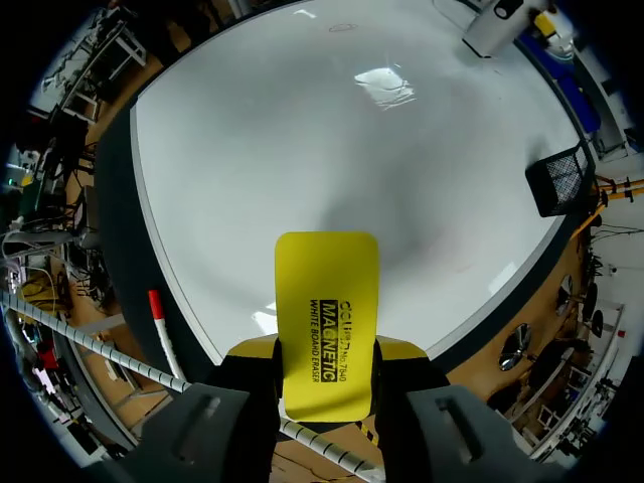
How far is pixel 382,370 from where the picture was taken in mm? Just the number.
69
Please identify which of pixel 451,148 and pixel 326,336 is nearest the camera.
pixel 326,336
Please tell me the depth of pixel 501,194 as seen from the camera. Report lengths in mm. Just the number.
182
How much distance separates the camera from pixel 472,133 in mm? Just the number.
183
